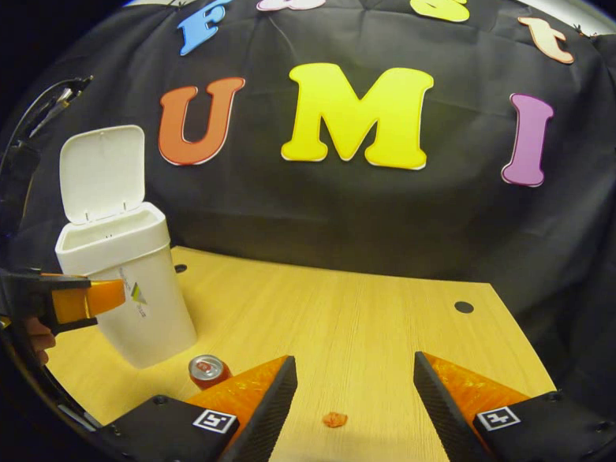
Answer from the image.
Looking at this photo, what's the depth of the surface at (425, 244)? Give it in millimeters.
617 millimeters, roughly.
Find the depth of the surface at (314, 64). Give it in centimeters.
I'd estimate 52.8 centimeters.
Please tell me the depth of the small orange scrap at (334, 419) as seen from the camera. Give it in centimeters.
26.8 centimeters or so.
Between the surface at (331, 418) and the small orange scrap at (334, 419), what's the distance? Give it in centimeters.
Somewhere around 0.5 centimeters.
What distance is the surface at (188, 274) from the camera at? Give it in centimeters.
Depth: 67.1 centimeters.
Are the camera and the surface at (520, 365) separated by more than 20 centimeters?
yes
